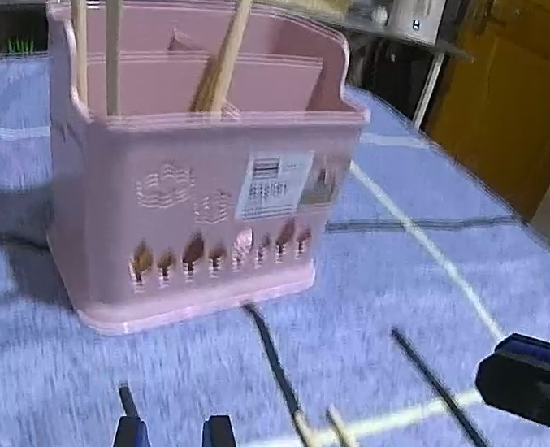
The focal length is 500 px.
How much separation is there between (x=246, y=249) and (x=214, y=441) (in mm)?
162

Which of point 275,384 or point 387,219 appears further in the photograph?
point 387,219

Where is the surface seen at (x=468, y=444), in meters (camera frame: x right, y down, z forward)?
(0.106, 0.109, 0.229)

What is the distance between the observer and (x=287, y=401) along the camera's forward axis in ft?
0.73

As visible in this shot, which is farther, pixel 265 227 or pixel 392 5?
pixel 392 5

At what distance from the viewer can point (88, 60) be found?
0.645ft

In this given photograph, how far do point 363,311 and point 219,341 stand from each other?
0.311 feet

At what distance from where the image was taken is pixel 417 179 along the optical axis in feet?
1.57

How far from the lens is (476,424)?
9.50 inches

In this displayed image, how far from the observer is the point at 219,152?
20.8cm

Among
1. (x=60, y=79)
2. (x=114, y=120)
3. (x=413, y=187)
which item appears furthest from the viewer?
(x=413, y=187)

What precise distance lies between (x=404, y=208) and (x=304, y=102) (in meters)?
0.17

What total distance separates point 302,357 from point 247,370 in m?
0.03

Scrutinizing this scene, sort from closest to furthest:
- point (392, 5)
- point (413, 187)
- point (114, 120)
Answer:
1. point (114, 120)
2. point (413, 187)
3. point (392, 5)

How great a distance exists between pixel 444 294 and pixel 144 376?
212mm

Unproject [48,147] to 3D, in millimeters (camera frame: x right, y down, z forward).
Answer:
(-174, -64, 361)

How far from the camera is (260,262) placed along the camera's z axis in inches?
10.68

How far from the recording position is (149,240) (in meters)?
0.22

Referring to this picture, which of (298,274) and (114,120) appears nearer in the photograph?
(114,120)

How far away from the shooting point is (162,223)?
215 mm

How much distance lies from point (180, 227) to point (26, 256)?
9.9cm

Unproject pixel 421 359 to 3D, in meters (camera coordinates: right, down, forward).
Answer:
(0.086, 0.074, 0.271)

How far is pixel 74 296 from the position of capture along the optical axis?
23.6 centimetres
